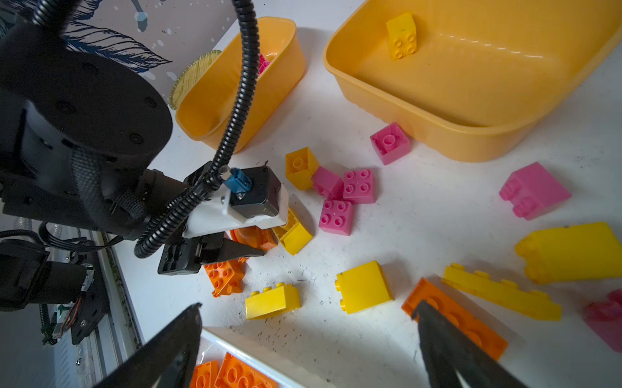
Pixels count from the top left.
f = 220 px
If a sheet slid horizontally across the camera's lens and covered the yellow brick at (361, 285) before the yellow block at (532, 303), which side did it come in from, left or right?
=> left
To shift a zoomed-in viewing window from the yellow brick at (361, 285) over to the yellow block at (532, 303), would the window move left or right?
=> right
